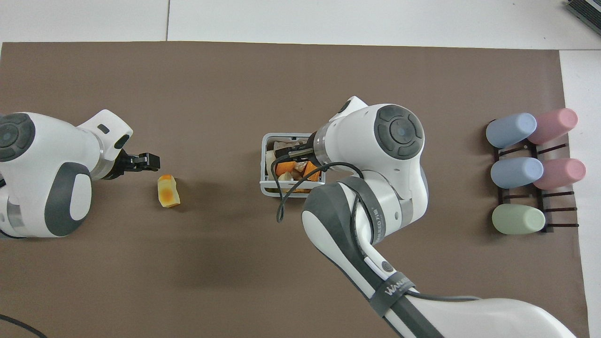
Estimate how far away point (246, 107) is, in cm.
89.9
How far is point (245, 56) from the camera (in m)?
0.926
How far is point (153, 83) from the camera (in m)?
0.907
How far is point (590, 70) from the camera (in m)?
0.929
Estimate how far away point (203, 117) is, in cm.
89.5
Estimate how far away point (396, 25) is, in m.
0.943
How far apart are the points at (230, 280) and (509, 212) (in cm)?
72.8
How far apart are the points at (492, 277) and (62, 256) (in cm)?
112.8
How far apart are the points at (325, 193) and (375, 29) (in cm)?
70.3
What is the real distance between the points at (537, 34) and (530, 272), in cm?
67.9
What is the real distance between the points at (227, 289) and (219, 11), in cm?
78.4
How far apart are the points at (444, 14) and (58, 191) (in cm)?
103.6
